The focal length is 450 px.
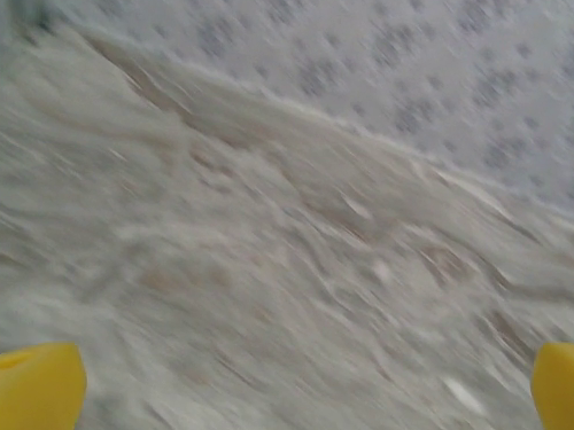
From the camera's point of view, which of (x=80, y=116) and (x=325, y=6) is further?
(x=325, y=6)

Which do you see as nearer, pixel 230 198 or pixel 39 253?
pixel 39 253

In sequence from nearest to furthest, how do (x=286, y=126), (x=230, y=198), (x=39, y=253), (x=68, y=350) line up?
1. (x=68, y=350)
2. (x=39, y=253)
3. (x=230, y=198)
4. (x=286, y=126)

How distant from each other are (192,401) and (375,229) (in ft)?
0.721

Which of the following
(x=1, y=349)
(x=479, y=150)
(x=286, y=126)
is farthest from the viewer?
(x=479, y=150)

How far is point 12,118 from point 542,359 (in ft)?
1.330

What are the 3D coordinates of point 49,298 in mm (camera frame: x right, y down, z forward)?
(-149, 53, 288)

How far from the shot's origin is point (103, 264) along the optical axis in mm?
313

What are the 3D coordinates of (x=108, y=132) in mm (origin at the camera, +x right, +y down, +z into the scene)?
(-154, -71, 389)

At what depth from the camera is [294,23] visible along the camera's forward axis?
1.469 ft

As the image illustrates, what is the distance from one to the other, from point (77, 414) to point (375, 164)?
414 mm

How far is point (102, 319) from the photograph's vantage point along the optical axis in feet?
0.952

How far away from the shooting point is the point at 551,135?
1.572 feet

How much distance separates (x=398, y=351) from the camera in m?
0.340

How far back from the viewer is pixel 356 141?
490mm

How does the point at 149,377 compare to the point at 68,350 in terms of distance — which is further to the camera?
the point at 149,377

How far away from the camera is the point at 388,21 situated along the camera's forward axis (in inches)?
16.84

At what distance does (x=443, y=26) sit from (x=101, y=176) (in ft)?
1.112

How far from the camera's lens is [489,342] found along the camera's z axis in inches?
14.62

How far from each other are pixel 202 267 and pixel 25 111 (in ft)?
0.668

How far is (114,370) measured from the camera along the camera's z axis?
0.273 meters

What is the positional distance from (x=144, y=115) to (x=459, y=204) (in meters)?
0.332

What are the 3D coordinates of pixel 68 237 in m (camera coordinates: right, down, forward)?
(-0.152, 0.016, 0.317)
